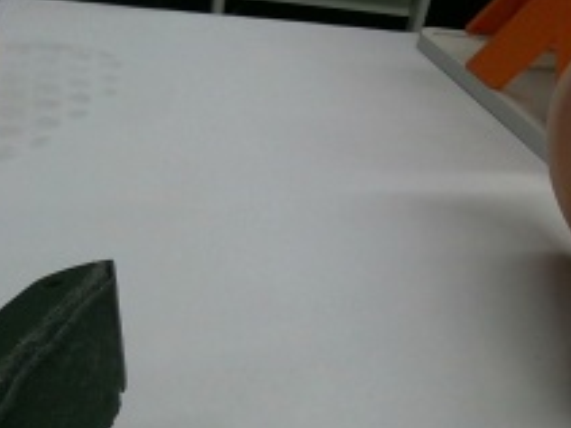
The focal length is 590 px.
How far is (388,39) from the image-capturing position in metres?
0.472

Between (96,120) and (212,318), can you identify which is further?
(96,120)

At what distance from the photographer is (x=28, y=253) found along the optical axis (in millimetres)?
205

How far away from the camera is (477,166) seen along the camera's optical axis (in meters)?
0.315

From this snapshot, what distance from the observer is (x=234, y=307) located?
19.9cm

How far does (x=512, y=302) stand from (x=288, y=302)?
90 mm

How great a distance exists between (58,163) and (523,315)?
198 millimetres

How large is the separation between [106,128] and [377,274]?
0.479ft

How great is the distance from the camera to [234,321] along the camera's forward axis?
0.635ft

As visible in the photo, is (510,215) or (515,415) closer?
(515,415)

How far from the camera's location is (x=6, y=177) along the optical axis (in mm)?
239

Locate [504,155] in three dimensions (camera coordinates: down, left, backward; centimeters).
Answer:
(-3.3, -12.5, -33.1)

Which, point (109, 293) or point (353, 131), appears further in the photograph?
point (353, 131)

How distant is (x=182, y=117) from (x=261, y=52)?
115 mm

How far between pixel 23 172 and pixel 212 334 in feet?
0.371

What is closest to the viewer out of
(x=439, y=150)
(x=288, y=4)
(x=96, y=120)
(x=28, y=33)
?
(x=96, y=120)

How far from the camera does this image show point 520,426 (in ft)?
0.570

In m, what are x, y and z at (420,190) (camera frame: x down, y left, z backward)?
(-0.011, -0.066, -0.283)

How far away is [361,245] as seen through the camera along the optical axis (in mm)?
239

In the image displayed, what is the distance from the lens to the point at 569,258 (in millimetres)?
255

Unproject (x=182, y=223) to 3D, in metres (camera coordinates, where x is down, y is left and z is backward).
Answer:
(0.004, 0.039, -0.232)

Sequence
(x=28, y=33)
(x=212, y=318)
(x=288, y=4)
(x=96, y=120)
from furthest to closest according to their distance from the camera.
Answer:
(x=288, y=4), (x=28, y=33), (x=96, y=120), (x=212, y=318)

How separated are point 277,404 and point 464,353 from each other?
70mm
